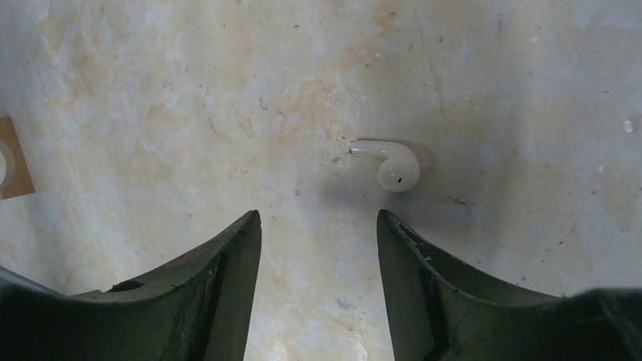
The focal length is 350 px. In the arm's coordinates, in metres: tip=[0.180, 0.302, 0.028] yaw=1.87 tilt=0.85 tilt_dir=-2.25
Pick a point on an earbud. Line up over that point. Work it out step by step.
Earbud: pixel (398, 170)
Going straight down, the gripper lands at: (338, 207)
Gap right in the image ≈ 0.028 m
Gap up in the image ≈ 0.021 m
Image right, in the arm's axes = (cos(yaw), sin(yaw)) = (cos(1.87), sin(1.87)) = (-0.295, 0.956)
Image up, in the arm's axes = (-sin(yaw), cos(yaw)) = (-0.956, -0.295)
Move = gap right × image right + gap up × image up = 0.028 × (-0.295, 0.956) + 0.021 × (-0.956, -0.295) = (-0.028, 0.021) m
New position = tip + move = (0.180, 0.302) + (-0.028, 0.021) = (0.152, 0.323) m
Distance to move = √((-0.028)² + 0.021²) = 0.035 m
Already lined up (within 0.02 m)? 0.035 ≥ 0.02, so no
